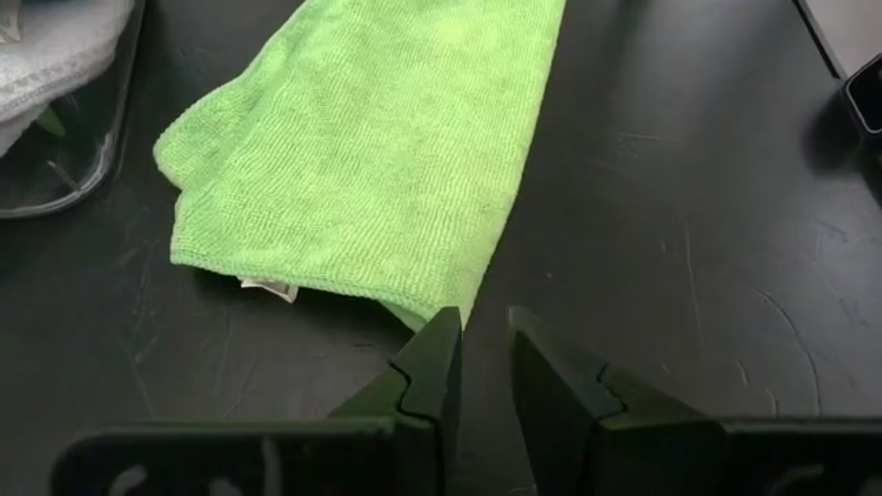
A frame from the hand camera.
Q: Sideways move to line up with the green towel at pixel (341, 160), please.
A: 53 mm to the left, approximately.
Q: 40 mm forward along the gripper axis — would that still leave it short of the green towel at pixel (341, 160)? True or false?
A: True
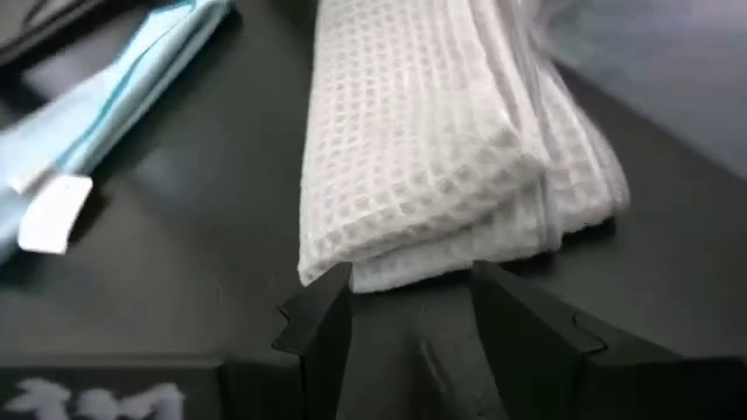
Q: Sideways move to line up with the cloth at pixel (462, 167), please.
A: 17 mm to the right, approximately.
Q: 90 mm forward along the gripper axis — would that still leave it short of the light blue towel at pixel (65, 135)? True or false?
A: True
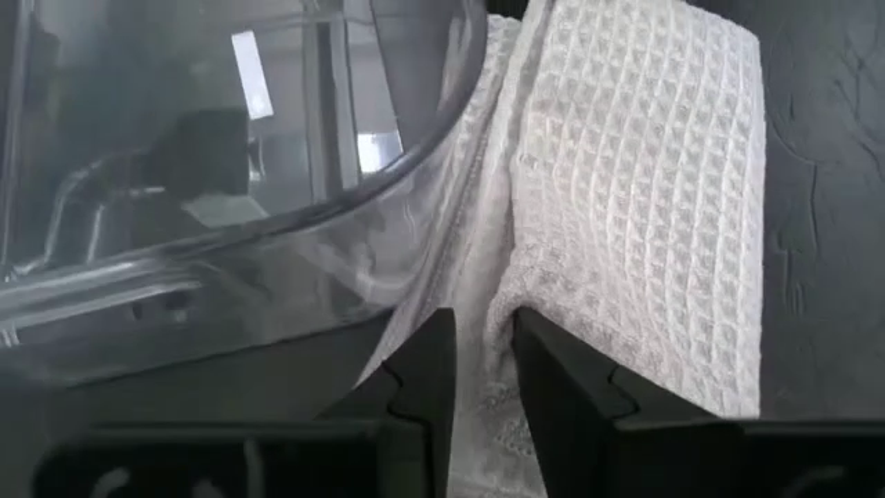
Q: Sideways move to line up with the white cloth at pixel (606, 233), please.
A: 39 mm to the right, approximately.
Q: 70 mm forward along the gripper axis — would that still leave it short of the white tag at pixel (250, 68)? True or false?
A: True
